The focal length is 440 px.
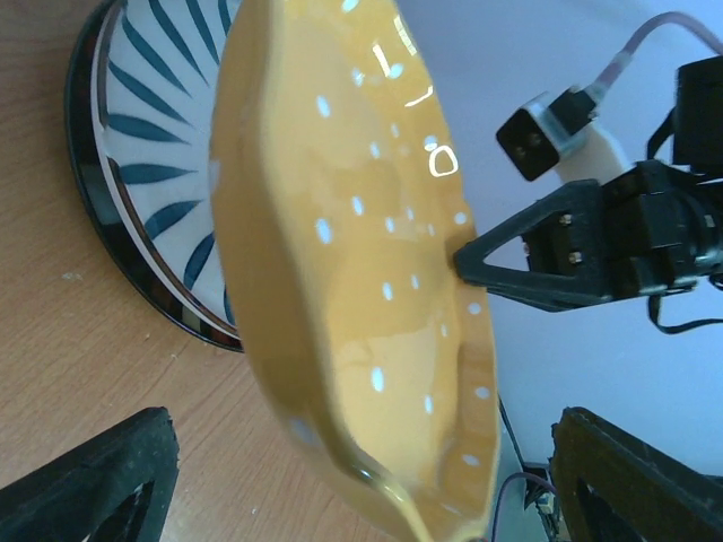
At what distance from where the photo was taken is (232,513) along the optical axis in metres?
0.252

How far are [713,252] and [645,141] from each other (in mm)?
253

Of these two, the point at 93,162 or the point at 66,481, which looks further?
the point at 93,162

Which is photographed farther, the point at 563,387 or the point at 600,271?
the point at 563,387

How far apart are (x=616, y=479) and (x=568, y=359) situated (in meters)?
0.615

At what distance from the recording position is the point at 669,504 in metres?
0.062

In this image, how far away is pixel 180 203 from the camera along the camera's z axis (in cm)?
19.5

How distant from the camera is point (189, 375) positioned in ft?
0.793

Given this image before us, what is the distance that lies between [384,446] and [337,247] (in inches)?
2.36

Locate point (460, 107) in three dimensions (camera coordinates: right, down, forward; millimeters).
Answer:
(112, -180, 481)

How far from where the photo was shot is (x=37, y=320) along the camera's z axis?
0.602 feet

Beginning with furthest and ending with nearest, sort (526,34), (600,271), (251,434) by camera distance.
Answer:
(526,34), (251,434), (600,271)

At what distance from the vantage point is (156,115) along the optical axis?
19.0 cm

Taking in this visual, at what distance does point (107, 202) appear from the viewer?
181mm

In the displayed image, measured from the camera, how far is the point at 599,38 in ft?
1.335

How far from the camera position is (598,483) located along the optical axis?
0.079 meters

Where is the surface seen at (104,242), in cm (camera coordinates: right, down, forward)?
(-10.9, -1.3, 18.8)

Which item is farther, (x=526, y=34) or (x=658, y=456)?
(x=526, y=34)

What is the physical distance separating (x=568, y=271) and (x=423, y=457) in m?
0.140

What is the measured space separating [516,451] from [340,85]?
0.762 meters

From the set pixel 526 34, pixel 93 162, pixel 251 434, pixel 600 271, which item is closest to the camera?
pixel 93 162

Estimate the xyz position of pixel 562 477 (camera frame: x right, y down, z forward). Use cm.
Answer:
(4.3, 4.3, 9.1)

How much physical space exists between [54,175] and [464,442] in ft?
0.702
